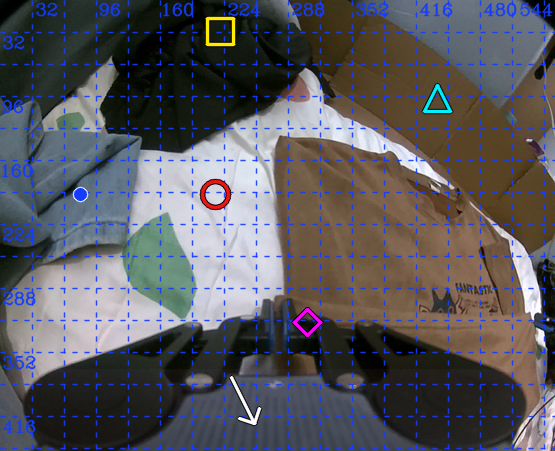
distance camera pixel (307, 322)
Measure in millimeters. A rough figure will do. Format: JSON {"answer_mm": 103}
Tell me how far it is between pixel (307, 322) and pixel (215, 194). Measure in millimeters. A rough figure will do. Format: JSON {"answer_mm": 139}
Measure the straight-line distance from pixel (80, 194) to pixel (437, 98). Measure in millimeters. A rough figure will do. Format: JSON {"answer_mm": 633}
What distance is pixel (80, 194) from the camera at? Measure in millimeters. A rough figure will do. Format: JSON {"answer_mm": 168}
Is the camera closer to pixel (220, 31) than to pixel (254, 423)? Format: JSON {"answer": false}
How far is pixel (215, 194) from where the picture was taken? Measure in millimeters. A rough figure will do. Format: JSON {"answer_mm": 205}
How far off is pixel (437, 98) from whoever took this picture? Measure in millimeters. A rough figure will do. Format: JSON {"answer_mm": 412}
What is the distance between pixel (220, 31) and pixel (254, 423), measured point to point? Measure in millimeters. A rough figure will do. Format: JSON {"answer_mm": 331}
